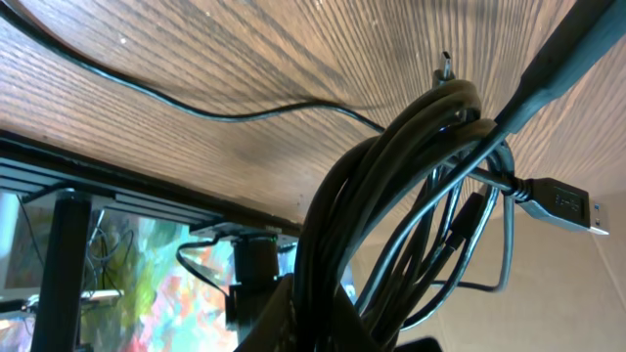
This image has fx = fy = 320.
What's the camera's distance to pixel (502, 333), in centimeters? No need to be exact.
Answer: Around 74 centimeters.
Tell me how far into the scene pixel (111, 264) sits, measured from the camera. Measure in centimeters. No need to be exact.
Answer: Pixel (111, 264) sits about 127 centimeters away.
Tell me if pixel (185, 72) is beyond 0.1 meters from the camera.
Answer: yep
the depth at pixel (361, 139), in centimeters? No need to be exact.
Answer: About 29 centimeters from the camera.
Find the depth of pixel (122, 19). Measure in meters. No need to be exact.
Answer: 0.14 meters, roughly.
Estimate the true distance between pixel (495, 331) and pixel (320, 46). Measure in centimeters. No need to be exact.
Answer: I get 84 centimeters.
